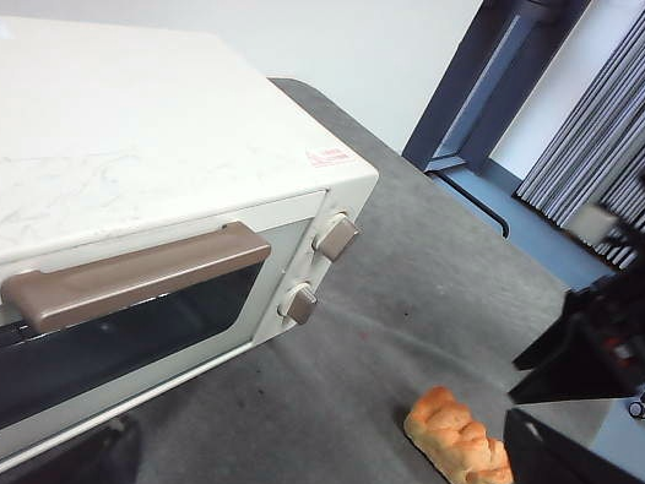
### Compute the distance from the fingertips to the oven seen at (107, 159).
About 8.5 inches.

### What would it take, sideways and vertically, for the arm to point at the golden-orange bread seen at (460, 442)?
Translate 4.5 inches to the right and 8.4 inches down.

### remaining end effector advance to the golden-orange bread seen at (460, 442)?
It's 11.6 inches.

